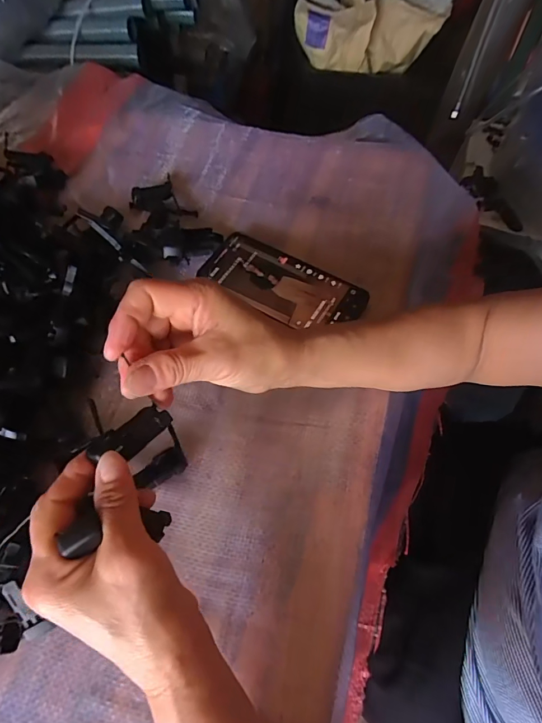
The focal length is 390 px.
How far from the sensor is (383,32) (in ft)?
3.204

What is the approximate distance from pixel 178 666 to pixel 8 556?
163mm

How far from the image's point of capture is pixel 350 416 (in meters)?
0.331

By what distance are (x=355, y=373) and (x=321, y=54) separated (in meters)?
1.025

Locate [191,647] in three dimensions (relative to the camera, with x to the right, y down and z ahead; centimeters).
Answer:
(-3.9, 14.1, 17.9)

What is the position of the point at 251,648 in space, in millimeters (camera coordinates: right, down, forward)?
(-13, 195, 246)

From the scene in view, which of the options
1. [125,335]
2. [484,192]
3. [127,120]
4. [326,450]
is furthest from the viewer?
[484,192]

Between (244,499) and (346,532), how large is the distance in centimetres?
8.4

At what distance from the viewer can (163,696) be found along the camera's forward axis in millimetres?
168

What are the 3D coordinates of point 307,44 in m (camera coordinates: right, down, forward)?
(0.084, -0.741, 0.983)

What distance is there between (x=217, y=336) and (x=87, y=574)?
138 mm

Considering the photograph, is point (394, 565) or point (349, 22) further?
point (349, 22)

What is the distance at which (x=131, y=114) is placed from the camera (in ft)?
1.927

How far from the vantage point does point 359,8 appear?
917 mm

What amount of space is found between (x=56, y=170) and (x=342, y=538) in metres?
0.527

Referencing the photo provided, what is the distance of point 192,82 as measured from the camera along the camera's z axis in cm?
104.2

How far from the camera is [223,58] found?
40.72 inches

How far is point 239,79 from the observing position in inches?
43.44

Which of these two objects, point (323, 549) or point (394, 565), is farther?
point (394, 565)

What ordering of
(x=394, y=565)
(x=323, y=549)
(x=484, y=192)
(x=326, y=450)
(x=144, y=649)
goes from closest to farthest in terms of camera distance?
(x=144, y=649) < (x=323, y=549) < (x=326, y=450) < (x=394, y=565) < (x=484, y=192)

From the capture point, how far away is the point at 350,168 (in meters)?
0.505

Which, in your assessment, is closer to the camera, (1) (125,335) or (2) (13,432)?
(1) (125,335)

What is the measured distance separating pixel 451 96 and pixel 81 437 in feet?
3.823
